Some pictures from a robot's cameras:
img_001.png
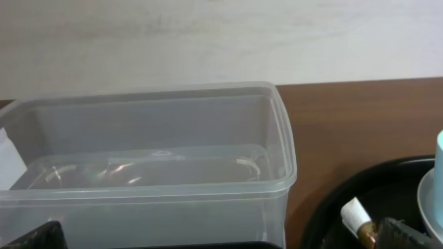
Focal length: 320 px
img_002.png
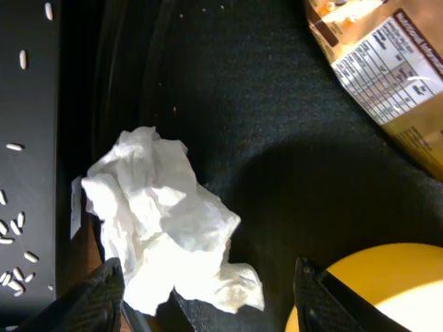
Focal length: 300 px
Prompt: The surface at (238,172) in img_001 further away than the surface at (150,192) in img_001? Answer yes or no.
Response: yes

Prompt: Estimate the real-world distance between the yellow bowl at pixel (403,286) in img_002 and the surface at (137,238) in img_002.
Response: 0.084 m

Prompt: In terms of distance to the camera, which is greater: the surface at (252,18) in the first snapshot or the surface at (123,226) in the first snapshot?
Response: the surface at (252,18) in the first snapshot

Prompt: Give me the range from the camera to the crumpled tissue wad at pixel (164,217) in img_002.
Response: 0.098 m

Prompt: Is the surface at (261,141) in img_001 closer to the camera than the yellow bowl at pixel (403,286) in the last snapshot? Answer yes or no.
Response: no

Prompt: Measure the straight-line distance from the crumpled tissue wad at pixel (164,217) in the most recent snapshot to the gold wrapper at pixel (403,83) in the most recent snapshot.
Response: 0.091 m

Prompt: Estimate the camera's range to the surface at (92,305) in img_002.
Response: 0.070 m

